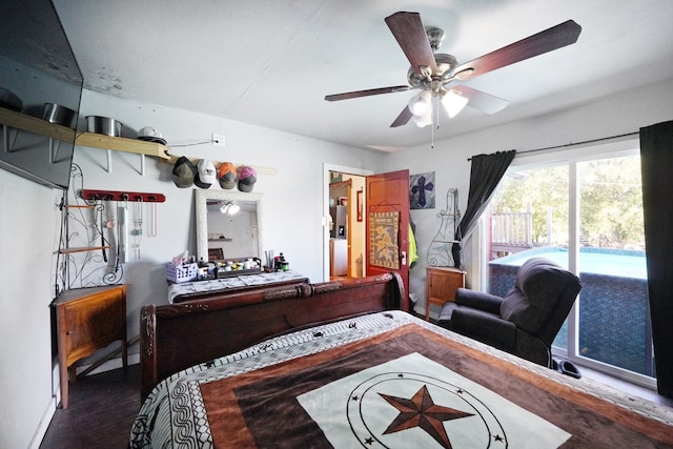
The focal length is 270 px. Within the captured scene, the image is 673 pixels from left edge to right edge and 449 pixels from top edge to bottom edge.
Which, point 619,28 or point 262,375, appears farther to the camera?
point 619,28

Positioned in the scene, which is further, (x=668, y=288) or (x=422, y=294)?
(x=422, y=294)

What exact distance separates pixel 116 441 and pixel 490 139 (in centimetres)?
425

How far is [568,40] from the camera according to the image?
3.80 ft

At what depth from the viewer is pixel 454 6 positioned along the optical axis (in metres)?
1.39

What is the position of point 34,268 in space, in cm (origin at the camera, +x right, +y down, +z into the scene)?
(-179, 26, 161)

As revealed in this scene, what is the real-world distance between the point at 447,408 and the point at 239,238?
254 centimetres

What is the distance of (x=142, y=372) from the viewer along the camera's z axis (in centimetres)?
123

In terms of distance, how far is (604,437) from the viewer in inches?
34.1

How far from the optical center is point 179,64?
192cm

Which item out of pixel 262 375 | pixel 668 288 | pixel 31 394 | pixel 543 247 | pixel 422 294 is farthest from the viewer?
pixel 422 294

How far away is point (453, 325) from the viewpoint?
2.27m

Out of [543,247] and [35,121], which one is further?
[543,247]

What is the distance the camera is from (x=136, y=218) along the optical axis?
8.18 feet

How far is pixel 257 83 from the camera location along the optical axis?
219cm

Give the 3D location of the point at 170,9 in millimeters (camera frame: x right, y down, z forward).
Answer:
(-867, -1123, 1423)

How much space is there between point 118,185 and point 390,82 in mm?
2512

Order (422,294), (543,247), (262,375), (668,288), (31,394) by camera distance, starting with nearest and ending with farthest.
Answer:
(262,375) → (31,394) → (668,288) → (543,247) → (422,294)

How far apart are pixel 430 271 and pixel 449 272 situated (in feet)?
0.86

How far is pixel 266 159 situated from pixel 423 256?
2.52 metres

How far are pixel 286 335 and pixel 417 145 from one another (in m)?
3.39

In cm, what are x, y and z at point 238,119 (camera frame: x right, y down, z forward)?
(-107, -115, 297)

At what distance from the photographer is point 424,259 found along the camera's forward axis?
3.91 metres
